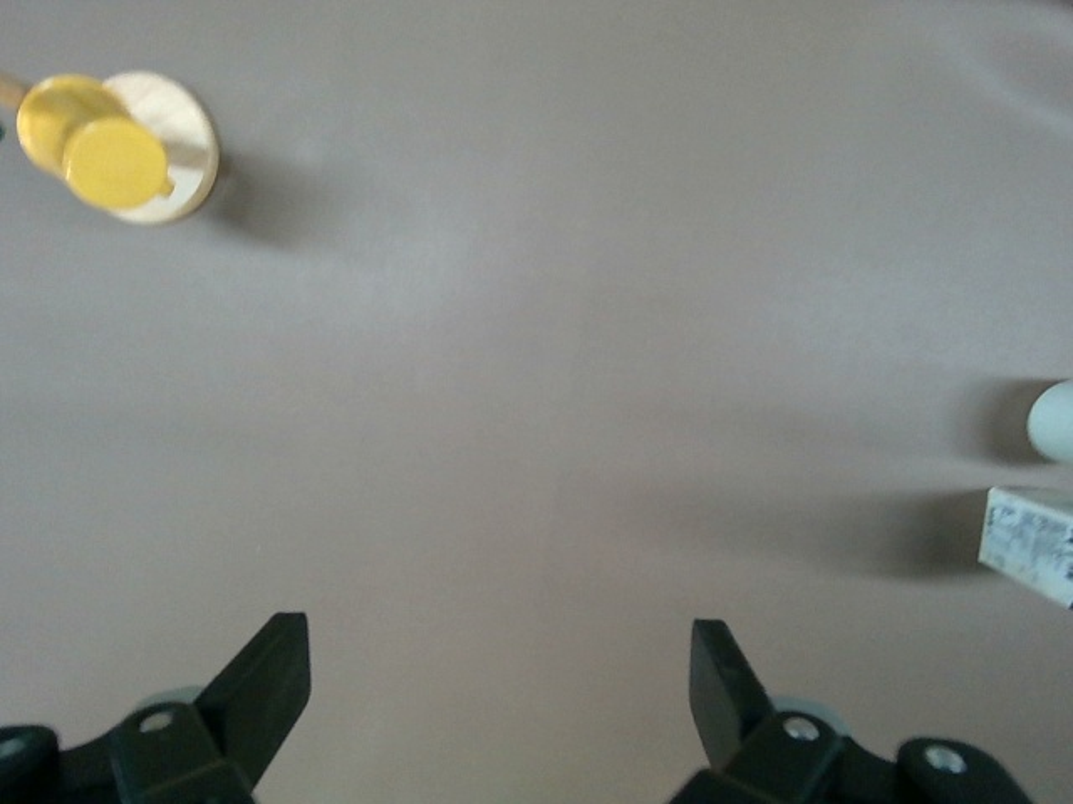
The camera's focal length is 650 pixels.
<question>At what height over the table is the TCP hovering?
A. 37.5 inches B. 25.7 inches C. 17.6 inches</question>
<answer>C.</answer>
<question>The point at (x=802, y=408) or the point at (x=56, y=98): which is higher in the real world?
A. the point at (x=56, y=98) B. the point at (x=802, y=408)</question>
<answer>A.</answer>
